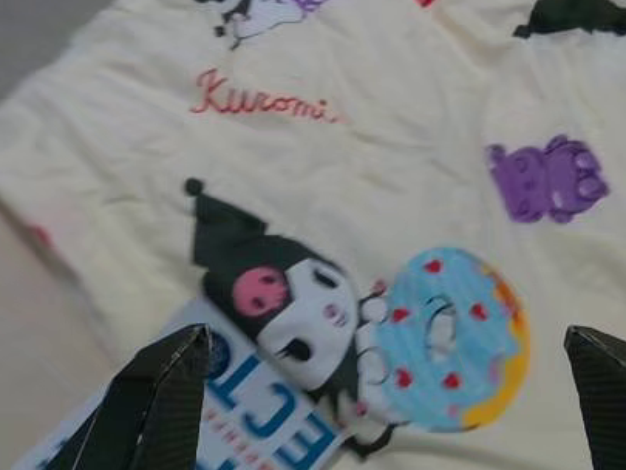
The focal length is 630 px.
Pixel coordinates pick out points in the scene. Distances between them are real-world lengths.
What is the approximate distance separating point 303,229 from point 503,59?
281 millimetres

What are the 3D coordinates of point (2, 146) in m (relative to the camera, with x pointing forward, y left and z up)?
(0.561, 0.265, 0.075)

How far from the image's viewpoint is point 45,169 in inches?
21.14

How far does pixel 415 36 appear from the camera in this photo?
63.8 cm

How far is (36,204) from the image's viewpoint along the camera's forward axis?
0.515 metres

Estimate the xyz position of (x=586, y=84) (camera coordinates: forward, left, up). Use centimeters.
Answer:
(58.5, -25.0, 13.7)

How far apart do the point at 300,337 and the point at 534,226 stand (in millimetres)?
207

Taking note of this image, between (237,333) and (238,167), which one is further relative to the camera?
(238,167)

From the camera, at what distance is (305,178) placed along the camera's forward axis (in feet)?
1.715

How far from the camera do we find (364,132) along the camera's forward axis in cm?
56.0

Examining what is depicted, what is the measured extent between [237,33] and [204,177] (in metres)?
0.192

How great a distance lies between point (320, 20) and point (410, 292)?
0.328 meters

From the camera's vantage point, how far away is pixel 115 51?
628 millimetres

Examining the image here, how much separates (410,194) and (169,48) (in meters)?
0.280

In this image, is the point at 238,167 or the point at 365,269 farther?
the point at 238,167

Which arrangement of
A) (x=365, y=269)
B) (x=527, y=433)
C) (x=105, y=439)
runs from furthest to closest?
(x=365, y=269) → (x=527, y=433) → (x=105, y=439)

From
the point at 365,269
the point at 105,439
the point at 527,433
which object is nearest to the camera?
the point at 105,439

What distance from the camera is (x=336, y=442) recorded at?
407 mm

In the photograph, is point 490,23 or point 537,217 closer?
point 537,217

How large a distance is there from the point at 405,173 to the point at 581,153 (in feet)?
0.499

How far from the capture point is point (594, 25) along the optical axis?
620mm

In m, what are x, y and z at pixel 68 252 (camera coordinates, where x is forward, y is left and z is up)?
(0.486, 0.182, -0.014)

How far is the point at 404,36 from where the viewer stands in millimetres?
638
